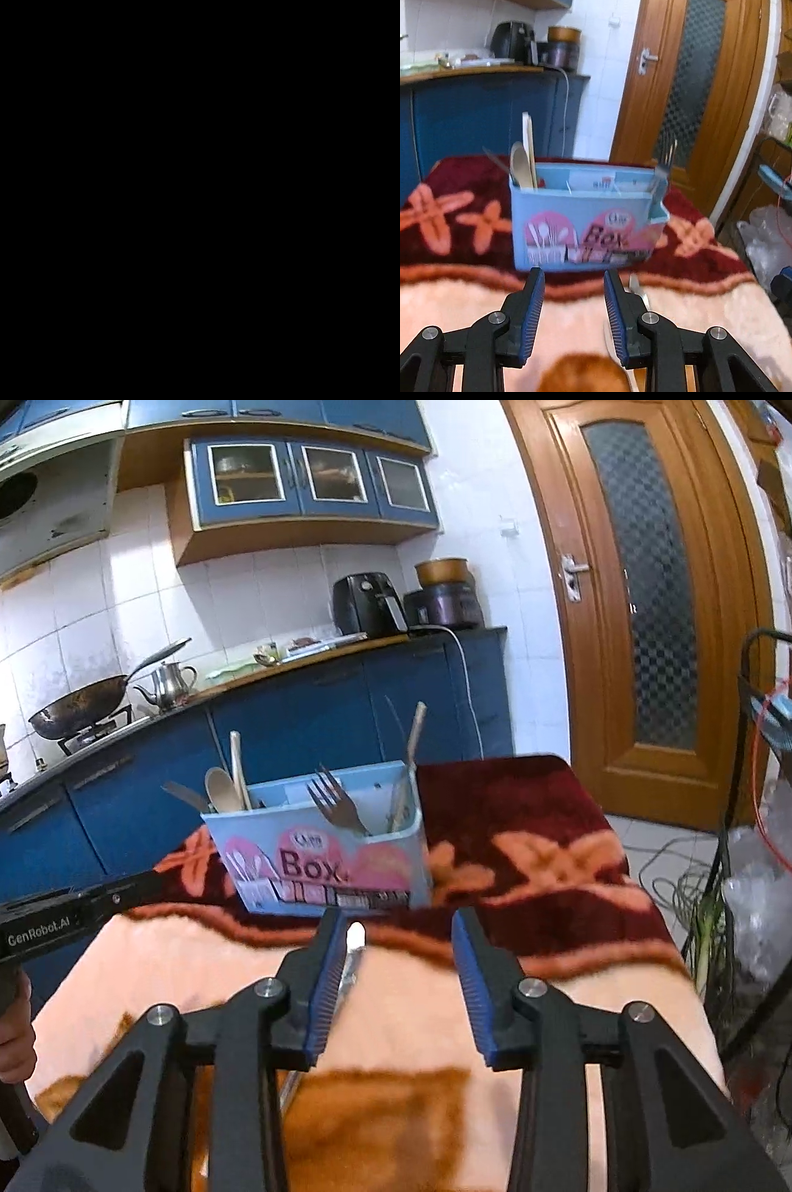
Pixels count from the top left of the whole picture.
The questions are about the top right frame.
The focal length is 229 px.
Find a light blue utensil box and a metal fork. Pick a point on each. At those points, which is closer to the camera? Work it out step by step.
Light blue utensil box: pixel (585, 217), depth ≈ 22.9 cm
Metal fork: pixel (663, 167), depth ≈ 27.9 cm
Depths: 22.9 < 27.9
Answer: light blue utensil box
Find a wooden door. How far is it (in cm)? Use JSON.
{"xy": [688, 74], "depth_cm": 107.3}
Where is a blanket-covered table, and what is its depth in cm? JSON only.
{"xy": [463, 317], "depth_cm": 19.3}
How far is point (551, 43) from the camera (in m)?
1.121
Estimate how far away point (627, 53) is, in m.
1.196
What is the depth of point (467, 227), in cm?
29.9
